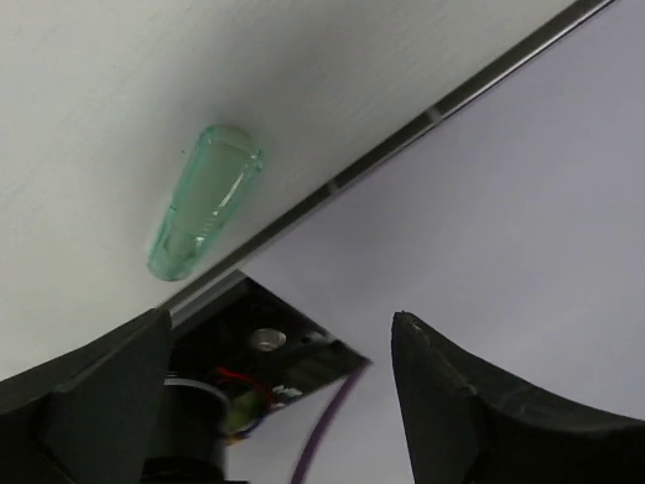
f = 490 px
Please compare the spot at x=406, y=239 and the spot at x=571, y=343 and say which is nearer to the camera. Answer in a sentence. Pretty sure it's the spot at x=406, y=239.
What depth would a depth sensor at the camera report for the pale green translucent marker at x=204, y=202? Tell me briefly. About 20.5 cm from the camera.
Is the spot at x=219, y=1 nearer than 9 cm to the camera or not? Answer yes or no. No.
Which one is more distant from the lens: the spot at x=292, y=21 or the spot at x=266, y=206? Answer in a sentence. I'd go with the spot at x=266, y=206.
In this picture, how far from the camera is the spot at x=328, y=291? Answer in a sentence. That's 26.6 cm.
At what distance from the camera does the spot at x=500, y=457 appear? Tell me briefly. 7.1 cm, roughly.
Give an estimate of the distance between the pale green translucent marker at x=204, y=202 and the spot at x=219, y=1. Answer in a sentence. That's roughly 7.7 cm.
